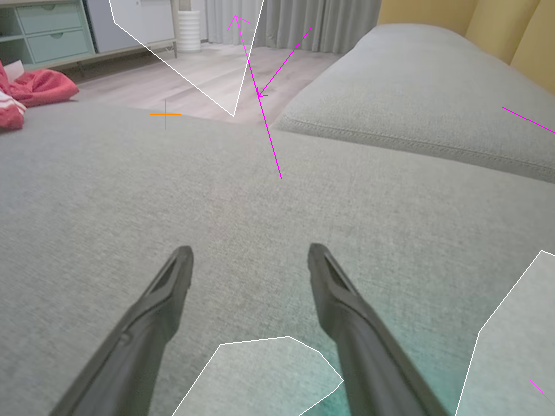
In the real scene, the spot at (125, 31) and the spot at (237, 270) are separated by 2.65 meters, point to point.
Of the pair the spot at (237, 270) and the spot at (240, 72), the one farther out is the spot at (240, 72).
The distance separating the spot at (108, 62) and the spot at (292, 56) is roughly 1.76 meters.
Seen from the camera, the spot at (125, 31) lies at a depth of 2.11 meters.
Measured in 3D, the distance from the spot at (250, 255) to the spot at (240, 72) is 2.44 meters.
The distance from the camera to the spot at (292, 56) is 3.01 meters.
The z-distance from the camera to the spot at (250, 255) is 0.14 meters.
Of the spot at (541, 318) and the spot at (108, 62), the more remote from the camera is the spot at (108, 62).
